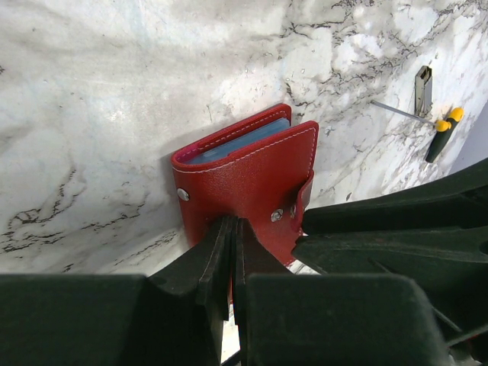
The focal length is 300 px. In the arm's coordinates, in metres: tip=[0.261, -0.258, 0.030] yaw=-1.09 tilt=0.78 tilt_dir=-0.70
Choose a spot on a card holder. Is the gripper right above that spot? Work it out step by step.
Card holder: at (247, 174)
Where the gripper would land: (210, 208)
Error right in the image ≈ 0.009 m
Error up in the image ≈ 0.026 m
Image right, in the arm's axes = (cos(yaw), sin(yaw)) = (cos(-1.09), sin(-1.09)) = (0.462, -0.887)
Image up, in the arm's axes = (-sin(yaw), cos(yaw)) = (0.887, 0.462)
Move = error right × image right + error up × image up = 0.009 × (0.462, -0.887) + 0.026 × (0.887, 0.462) = (0.027, 0.004) m
New position = tip + move = (0.261, -0.258) + (0.027, 0.004) = (0.288, -0.254) m
Distance to move = √(0.027² + 0.004²) = 0.027 m
Lined up (within 0.02 m)? 0.027 ≥ 0.02, so no
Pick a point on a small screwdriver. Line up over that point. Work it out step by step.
Small screwdriver: at (443, 132)
Where the gripper would land: (210, 208)
Error right in the image ≈ 0.368 m
Error up in the image ≈ -0.064 m (measured in the arm's xy plane; from this camera angle, the point appears above the landing spot)
Image right, in the arm's axes = (cos(yaw), sin(yaw)) = (cos(-1.09), sin(-1.09)) = (0.462, -0.887)
Image up, in the arm's axes = (-sin(yaw), cos(yaw)) = (0.887, 0.462)
Move = error right × image right + error up × image up = 0.368 × (0.462, -0.887) + (-0.064) × (0.887, 0.462) = (0.113, -0.356) m
New position = tip + move = (0.261, -0.258) + (0.113, -0.356) = (0.374, -0.614) m
Distance to move = √(0.113² + (-0.356)²) = 0.374 m
Already lined up (within 0.02 m)? 0.374 ≥ 0.02, so no
